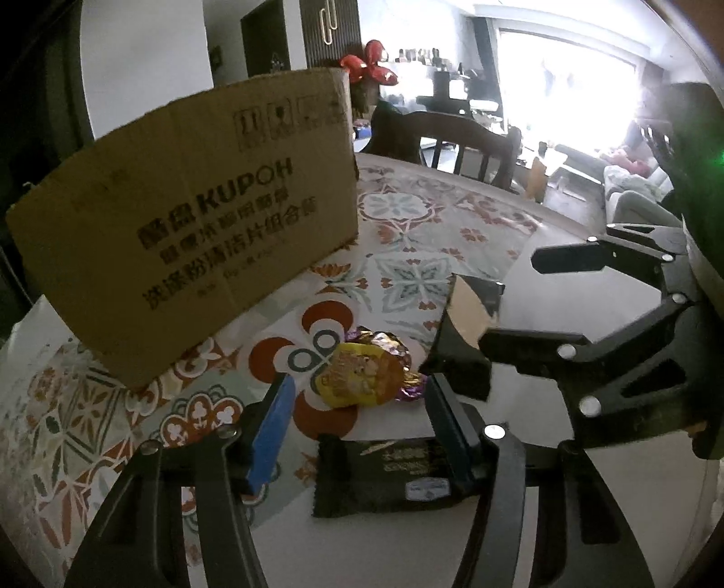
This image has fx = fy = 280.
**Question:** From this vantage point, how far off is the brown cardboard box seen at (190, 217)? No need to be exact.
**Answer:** 5 in

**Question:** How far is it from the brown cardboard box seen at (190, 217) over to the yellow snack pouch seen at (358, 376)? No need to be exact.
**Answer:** 5 in

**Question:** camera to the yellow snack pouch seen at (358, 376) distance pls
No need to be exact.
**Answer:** 5 in

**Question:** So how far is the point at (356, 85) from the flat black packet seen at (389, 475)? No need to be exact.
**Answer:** 113 in

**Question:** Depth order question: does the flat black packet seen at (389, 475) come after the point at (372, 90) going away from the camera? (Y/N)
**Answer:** N

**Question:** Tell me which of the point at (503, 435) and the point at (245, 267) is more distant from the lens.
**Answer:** the point at (245, 267)

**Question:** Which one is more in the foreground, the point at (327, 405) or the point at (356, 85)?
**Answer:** the point at (327, 405)

